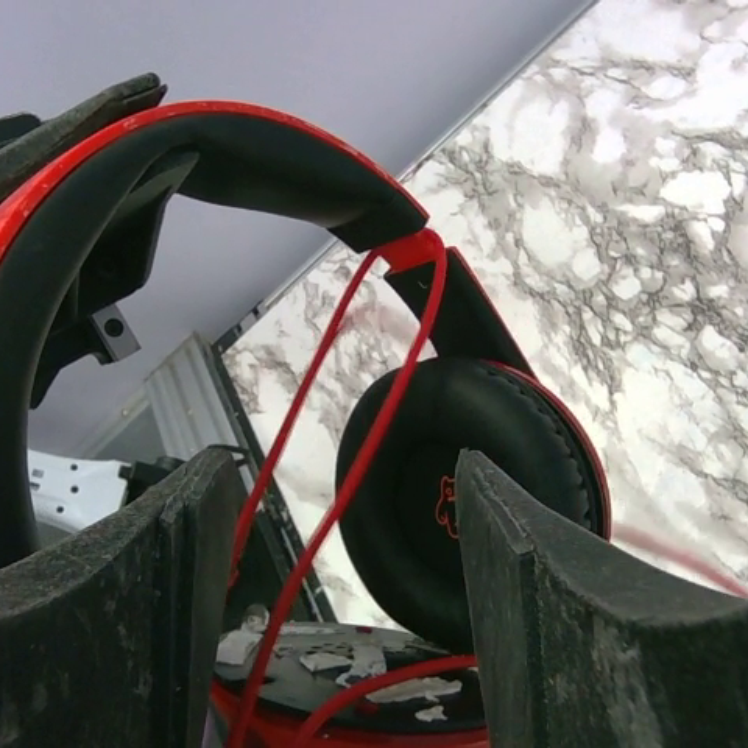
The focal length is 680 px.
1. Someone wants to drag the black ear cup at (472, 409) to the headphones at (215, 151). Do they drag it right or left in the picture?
left
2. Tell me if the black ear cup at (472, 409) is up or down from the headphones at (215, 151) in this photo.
down
